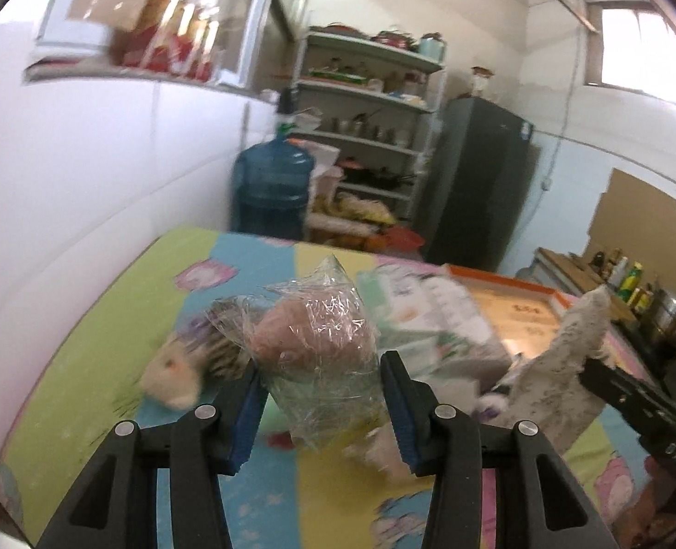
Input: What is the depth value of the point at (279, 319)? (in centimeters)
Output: 10.1cm.
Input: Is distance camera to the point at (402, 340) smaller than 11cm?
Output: No.
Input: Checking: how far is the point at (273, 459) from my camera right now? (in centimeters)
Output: 16.8cm.
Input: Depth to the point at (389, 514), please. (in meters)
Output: 0.143m.
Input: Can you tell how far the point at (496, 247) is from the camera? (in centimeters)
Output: 208.3cm.
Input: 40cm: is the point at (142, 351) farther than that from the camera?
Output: No.
